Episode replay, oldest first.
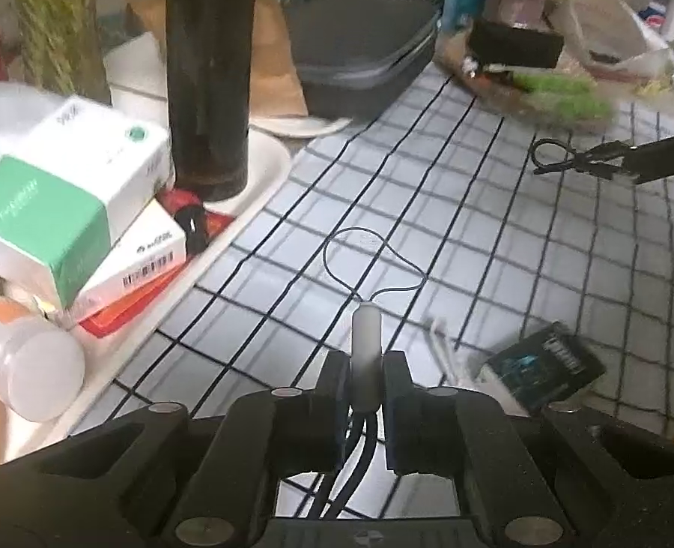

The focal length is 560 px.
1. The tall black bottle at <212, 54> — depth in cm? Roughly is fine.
36
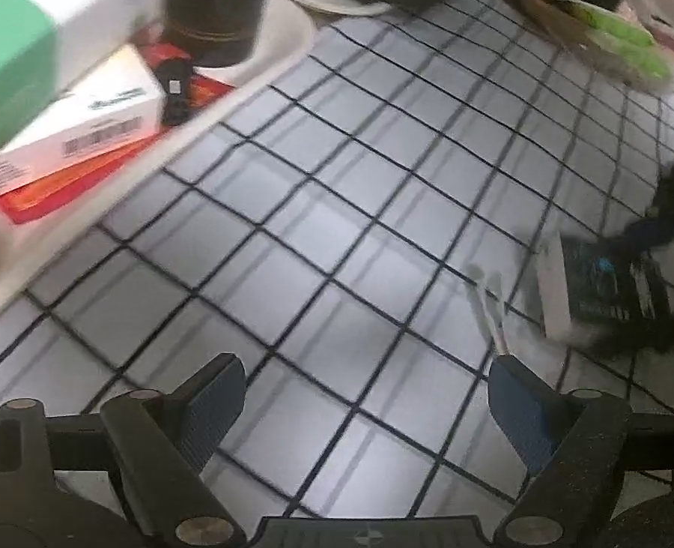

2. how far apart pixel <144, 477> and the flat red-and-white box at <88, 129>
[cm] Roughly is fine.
20
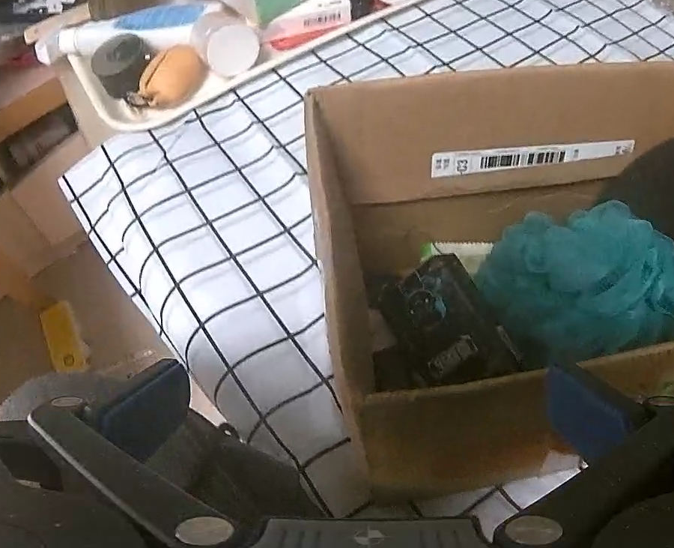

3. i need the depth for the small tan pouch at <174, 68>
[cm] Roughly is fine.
48
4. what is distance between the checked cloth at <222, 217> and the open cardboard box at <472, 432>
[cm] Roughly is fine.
29
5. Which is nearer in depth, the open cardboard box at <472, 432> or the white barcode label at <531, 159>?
open cardboard box
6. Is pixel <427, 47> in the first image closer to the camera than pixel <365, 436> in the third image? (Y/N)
N
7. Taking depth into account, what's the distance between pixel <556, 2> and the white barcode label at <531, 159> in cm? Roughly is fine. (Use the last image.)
40
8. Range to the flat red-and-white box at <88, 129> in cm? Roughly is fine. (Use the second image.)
23
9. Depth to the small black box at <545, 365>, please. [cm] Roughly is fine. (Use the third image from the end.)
33
